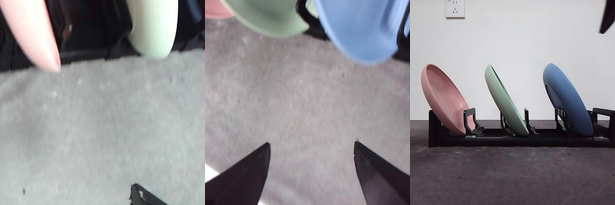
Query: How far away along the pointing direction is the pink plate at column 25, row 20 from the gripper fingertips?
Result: About 14.8 cm.
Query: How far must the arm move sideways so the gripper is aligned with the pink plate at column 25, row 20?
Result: Left: 3.2 cm.
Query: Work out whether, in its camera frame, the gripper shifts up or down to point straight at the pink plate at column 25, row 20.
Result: Up.
